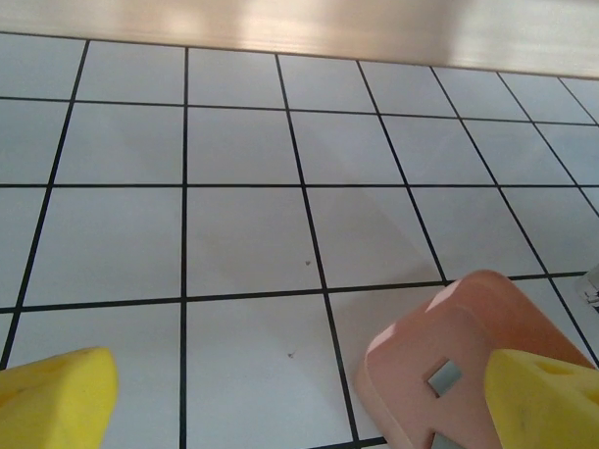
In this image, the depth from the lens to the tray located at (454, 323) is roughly 28.4 centimetres.
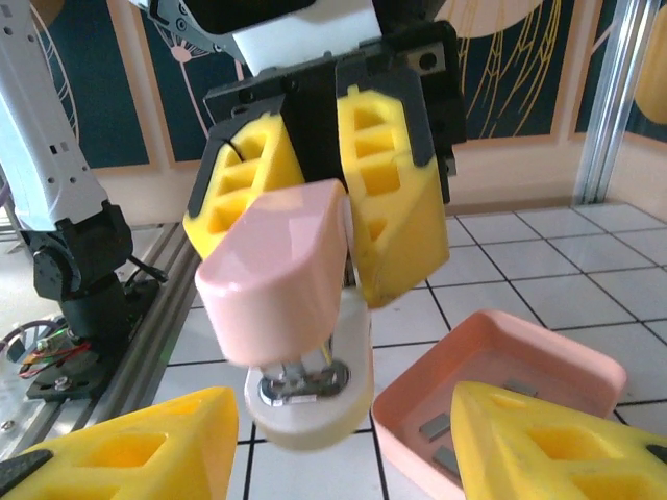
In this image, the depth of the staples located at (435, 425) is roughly 33.3 centimetres.
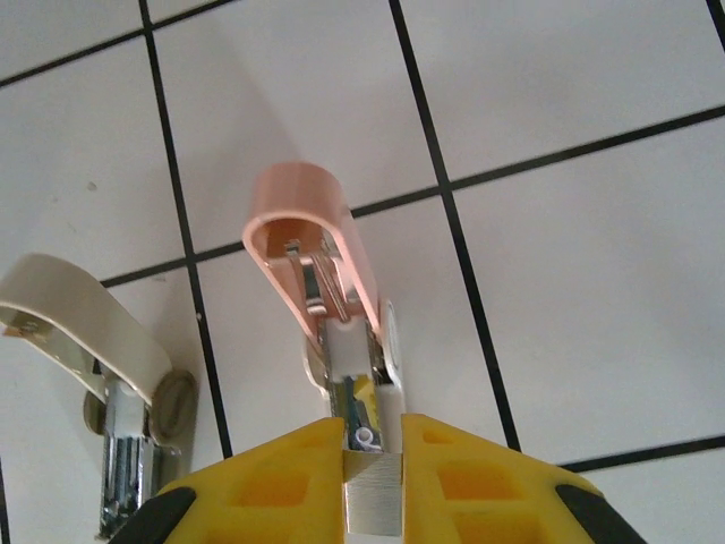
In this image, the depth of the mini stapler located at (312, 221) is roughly 9.7 centimetres.
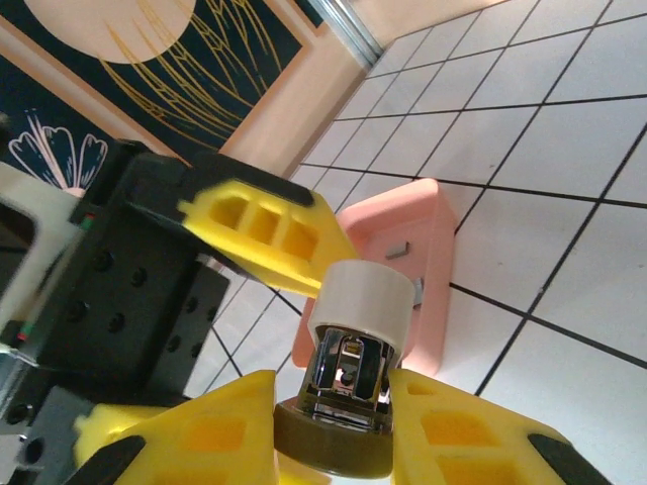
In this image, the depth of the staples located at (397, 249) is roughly 39.5 centimetres.
